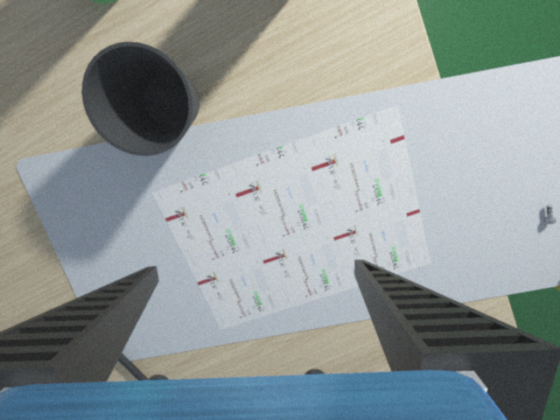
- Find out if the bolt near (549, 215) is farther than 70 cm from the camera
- no
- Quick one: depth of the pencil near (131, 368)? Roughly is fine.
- 44 cm
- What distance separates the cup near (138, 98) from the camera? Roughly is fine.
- 32 cm
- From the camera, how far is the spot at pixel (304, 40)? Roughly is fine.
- 33 cm
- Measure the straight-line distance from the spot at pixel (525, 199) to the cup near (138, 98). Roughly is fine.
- 47 cm
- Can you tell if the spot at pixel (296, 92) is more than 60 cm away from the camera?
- no
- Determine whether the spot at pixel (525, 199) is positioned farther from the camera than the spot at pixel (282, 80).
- yes
